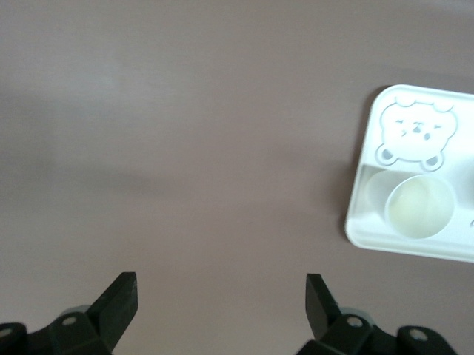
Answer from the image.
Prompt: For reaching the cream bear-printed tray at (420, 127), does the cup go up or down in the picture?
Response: Up.

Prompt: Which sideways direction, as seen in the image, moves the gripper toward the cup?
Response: Right.

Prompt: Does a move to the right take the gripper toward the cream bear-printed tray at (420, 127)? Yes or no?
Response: Yes.

